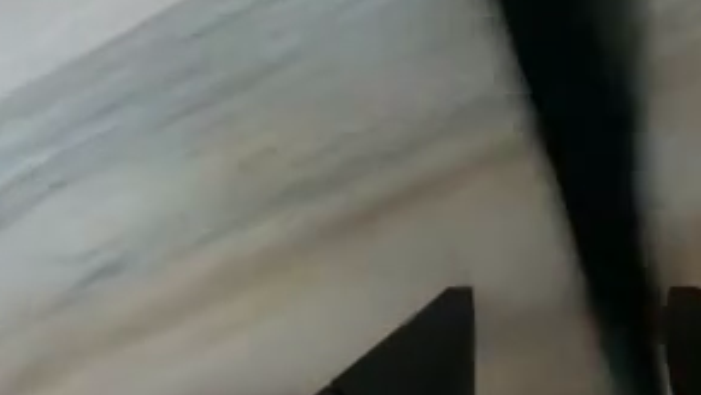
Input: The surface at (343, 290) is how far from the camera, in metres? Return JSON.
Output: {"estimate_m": 0.12}
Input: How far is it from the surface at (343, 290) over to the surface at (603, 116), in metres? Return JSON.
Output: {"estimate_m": 0.05}
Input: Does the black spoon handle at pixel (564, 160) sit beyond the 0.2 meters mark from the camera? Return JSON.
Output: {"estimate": false}
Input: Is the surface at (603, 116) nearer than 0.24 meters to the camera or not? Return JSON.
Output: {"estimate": true}
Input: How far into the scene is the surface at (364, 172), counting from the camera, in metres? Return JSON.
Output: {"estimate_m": 0.11}
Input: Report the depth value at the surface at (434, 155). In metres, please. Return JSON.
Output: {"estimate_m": 0.11}
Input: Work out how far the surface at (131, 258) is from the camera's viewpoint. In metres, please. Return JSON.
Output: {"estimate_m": 0.12}
